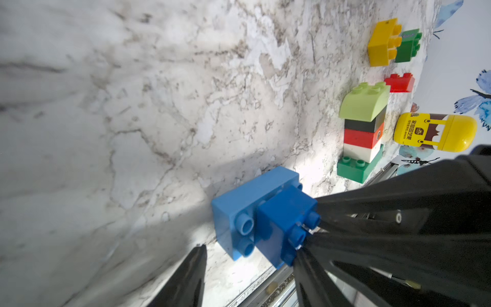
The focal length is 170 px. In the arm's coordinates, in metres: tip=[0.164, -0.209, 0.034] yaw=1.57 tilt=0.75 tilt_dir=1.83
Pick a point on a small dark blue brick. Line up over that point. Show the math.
Small dark blue brick: pixel (284, 223)
Spot straight below the gripper: (244, 250)
Error right in the picture ≈ 0.011 m
Error up in the picture ≈ 0.021 m
Picture right, in the arm's axes = (cos(yaw), sin(yaw)) = (cos(1.57), sin(1.57)) = (0.001, 1.000)
Picture up, in the arm's axes = (-sin(yaw), cos(yaw)) = (-1.000, 0.001)
Move = error right × picture right + error up × picture up = 0.011 × (0.001, 1.000) + 0.021 × (-1.000, 0.001) = (-0.021, 0.011) m
New position = tip + move = (0.164, -0.209) + (-0.021, 0.011) = (0.143, -0.198) m
Distance to move = √((-0.021)² + 0.011²) = 0.024 m
Lined up before moving (within 0.02 m)? 0.024 ≥ 0.02, so no
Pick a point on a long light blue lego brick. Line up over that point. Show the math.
Long light blue lego brick: pixel (239, 209)
Spot straight below the gripper: (244, 250)
Error right in the picture ≈ -0.001 m
Error up in the picture ≈ 0.024 m
Picture right, in the arm's axes = (cos(yaw), sin(yaw)) = (cos(1.57), sin(1.57)) = (0.001, 1.000)
Picture up, in the arm's axes = (-sin(yaw), cos(yaw)) = (-1.000, 0.001)
Move = error right × picture right + error up × picture up = -0.001 × (0.001, 1.000) + 0.024 × (-1.000, 0.001) = (-0.024, -0.001) m
New position = tip + move = (0.164, -0.209) + (-0.024, -0.001) = (0.140, -0.210) m
Distance to move = √((-0.024)² + (-0.001)²) = 0.024 m
Lined up before moving (within 0.02 m)? 0.024 ≥ 0.02, so no
